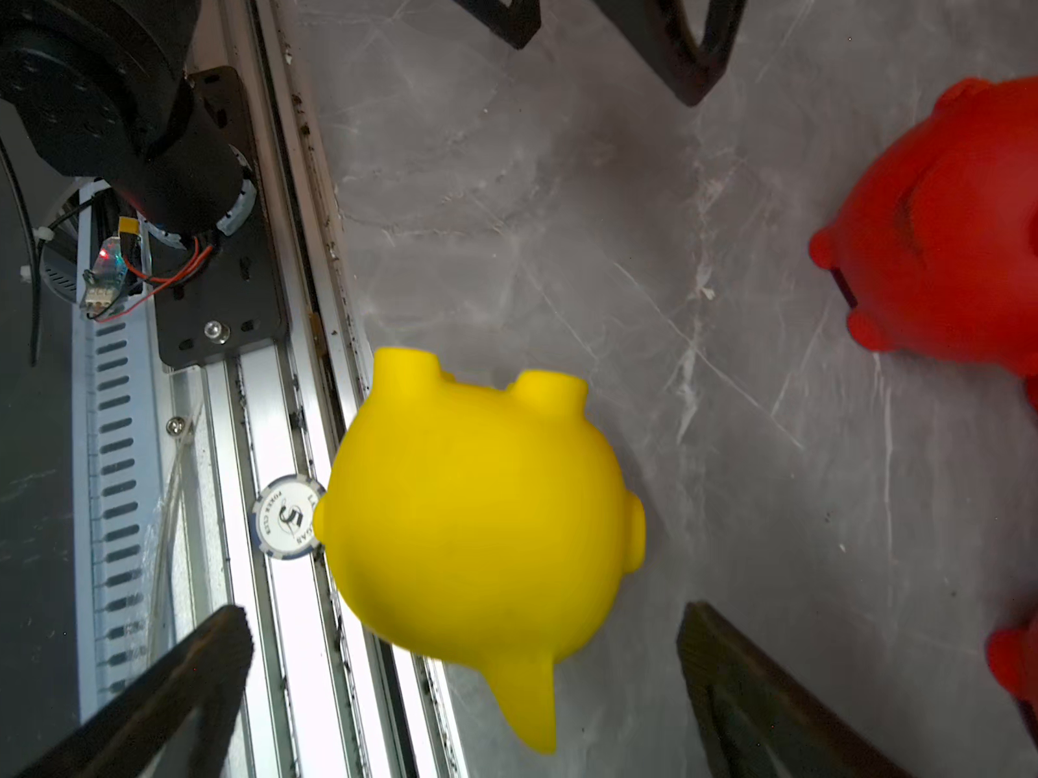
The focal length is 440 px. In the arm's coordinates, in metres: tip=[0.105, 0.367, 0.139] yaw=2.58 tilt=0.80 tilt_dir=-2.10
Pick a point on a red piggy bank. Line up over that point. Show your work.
Red piggy bank: pixel (960, 244)
Spot straight below the gripper: (470, 608)
Error right in the image ≈ 0.199 m
Error up in the image ≈ 0.127 m
Image right, in the arm's axes = (cos(yaw), sin(yaw)) = (cos(2.58), sin(2.58)) = (-0.846, 0.533)
Image up, in the arm's axes = (-sin(yaw), cos(yaw)) = (-0.533, -0.846)
Move = error right · image right + error up · image up = 0.199 · (-0.846, 0.533) + 0.127 · (-0.533, -0.846) = (-0.236, -0.001) m
New position = tip + move = (0.105, 0.367) + (-0.236, -0.001) = (-0.131, 0.366) m
Length of the move = √((-0.236)² + (-0.001)²) = 0.236 m
Lined up to begin with (within 0.02 m)? 0.236 ≥ 0.02, so no
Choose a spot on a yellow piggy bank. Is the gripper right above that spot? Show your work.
Yellow piggy bank: pixel (480, 522)
Spot straight below the gripper: (470, 608)
Error right in the image ≈ 0.003 m
Error up in the image ≈ 0.022 m
Image right, in the arm's axes = (cos(yaw), sin(yaw)) = (cos(2.58), sin(2.58)) = (-0.846, 0.533)
Image up, in the arm's axes = (-sin(yaw), cos(yaw)) = (-0.533, -0.846)
Move = error right · image right + error up · image up = 0.003 · (-0.846, 0.533) + 0.022 · (-0.533, -0.846) = (-0.014, -0.017) m
New position = tip + move = (0.105, 0.367) + (-0.014, -0.017) = (0.091, 0.350) m
Length of the move = √((-0.014)² + (-0.017)²) = 0.022 m
Lined up (within 0.02 m)? 0.022 ≥ 0.02, so no
